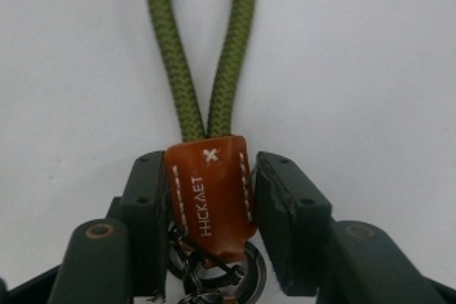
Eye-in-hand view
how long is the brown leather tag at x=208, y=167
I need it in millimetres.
33 millimetres.

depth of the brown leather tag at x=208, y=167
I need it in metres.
0.089 metres.

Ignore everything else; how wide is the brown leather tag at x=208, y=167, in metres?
0.022 metres.

